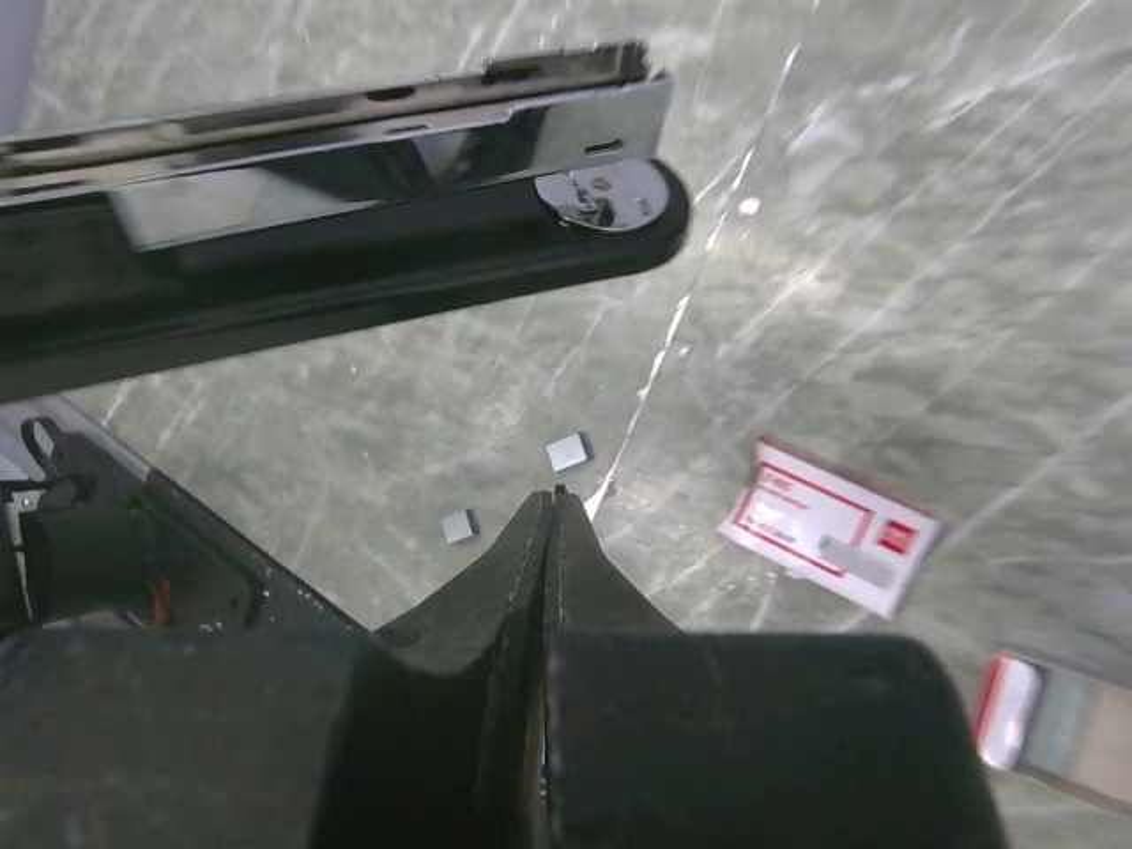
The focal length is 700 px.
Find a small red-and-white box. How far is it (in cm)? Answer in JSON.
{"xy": [828, 529], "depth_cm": 24.8}
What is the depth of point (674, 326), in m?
0.28
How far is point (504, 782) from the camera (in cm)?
6.2
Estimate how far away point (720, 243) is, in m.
0.28
